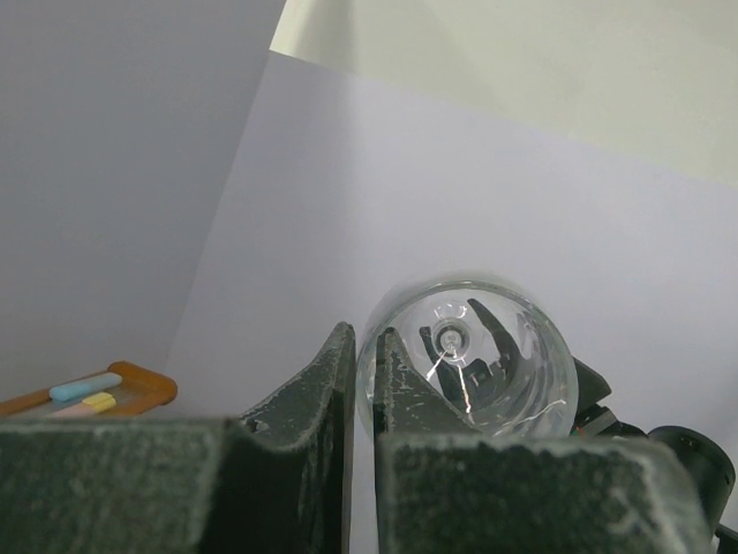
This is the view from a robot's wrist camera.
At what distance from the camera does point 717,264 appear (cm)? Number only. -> 72.7
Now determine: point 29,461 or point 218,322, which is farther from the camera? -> point 218,322
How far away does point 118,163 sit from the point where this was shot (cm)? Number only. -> 69.3
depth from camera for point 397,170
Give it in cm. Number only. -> 84.9
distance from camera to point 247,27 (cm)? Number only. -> 82.8
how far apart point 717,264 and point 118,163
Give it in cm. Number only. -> 88.4
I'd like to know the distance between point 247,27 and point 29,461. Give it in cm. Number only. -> 91.7
